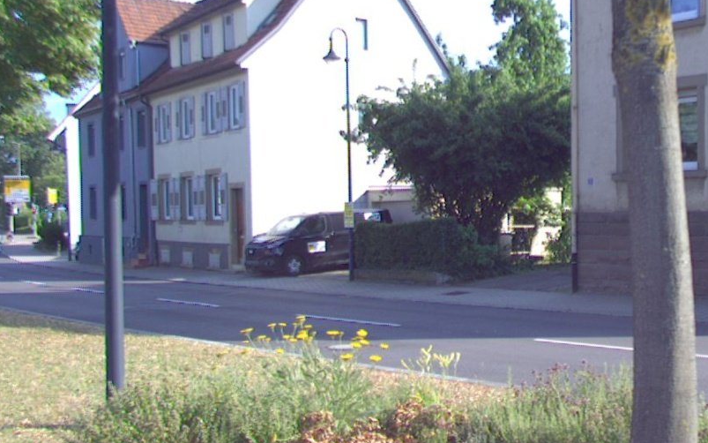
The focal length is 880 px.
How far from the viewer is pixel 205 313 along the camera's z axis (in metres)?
18.1

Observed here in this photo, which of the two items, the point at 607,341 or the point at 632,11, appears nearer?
the point at 632,11

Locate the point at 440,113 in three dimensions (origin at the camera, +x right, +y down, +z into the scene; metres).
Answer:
(2.33, -2.80, 23.50)

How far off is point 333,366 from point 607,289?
10264mm

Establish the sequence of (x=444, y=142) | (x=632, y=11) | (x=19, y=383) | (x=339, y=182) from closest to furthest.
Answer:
(x=632, y=11) < (x=19, y=383) < (x=444, y=142) < (x=339, y=182)

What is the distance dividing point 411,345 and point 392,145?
12.6 metres

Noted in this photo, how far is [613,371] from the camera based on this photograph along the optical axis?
887cm

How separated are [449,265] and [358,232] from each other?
3.88 metres

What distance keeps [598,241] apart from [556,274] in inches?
195

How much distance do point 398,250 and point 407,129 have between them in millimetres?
3129

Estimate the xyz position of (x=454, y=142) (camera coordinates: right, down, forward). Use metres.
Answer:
(2.67, -2.01, 23.00)

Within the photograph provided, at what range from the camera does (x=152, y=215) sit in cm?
3827

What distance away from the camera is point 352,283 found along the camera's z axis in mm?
25012

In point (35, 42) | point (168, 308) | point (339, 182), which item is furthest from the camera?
point (339, 182)

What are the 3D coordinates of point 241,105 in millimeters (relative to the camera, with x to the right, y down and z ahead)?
(-3642, -3777, 30847)

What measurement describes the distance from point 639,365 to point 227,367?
4356 mm

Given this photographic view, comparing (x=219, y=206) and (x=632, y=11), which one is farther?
(x=219, y=206)

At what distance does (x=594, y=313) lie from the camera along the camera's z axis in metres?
15.5

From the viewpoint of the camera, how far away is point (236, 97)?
31.6 m

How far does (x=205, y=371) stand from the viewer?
942cm

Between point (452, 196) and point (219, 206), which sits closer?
point (452, 196)

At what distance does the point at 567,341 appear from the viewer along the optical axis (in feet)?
39.0

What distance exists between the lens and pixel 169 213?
3671cm
